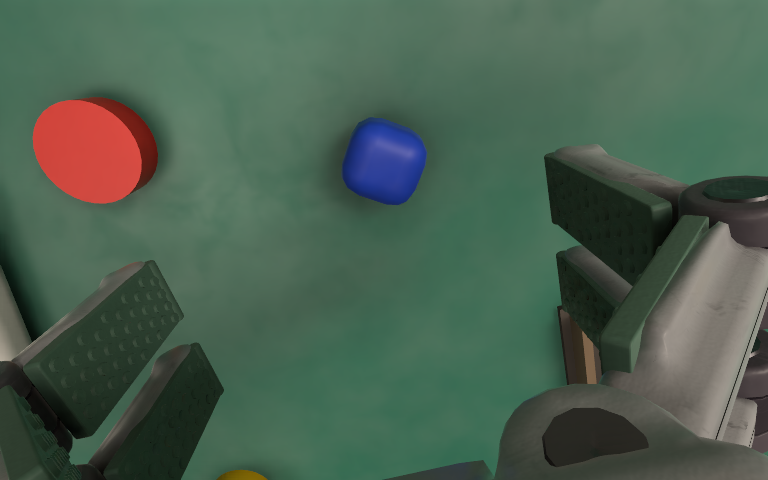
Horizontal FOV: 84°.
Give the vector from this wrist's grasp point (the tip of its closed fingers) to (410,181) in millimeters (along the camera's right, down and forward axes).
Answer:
(16, -38, 54)

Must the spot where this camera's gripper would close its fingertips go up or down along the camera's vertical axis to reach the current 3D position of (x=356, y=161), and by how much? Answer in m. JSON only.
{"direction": "up", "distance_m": 0.046}

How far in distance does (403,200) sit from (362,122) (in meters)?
0.038

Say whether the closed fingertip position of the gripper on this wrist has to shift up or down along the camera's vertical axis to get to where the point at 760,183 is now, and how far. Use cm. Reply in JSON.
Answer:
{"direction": "up", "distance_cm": 2.2}

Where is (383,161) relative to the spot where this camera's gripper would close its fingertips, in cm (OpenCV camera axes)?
(0.5, -4.6, 4.8)

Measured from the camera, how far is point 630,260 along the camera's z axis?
8.4 centimetres

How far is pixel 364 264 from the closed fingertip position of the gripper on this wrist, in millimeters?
104

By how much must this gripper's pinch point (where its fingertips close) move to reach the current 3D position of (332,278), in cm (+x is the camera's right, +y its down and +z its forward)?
(-2.3, 0.8, 10.7)

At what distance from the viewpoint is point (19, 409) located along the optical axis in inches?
2.69

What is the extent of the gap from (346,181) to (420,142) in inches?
1.41

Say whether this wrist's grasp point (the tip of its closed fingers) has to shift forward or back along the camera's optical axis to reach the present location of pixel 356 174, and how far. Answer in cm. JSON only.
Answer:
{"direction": "forward", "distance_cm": 5.1}

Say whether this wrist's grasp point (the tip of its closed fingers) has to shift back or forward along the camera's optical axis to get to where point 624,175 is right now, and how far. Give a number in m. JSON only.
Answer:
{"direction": "back", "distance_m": 0.043}

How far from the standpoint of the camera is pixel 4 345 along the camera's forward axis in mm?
221

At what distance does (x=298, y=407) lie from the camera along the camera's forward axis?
27.0cm

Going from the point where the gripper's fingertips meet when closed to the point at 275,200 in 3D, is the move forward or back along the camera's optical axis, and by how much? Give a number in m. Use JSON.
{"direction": "forward", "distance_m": 0.089}

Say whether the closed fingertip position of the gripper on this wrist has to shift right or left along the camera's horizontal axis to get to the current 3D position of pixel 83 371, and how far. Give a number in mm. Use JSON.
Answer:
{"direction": "left", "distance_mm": 58}

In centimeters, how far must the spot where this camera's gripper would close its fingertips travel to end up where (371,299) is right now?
11.5

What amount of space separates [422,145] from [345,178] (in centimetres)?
3.6

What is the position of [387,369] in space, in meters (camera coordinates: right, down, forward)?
(0.002, 0.079, 0.261)

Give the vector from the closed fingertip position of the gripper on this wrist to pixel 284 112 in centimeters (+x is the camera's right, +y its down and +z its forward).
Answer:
(-4.2, -7.3, 7.2)
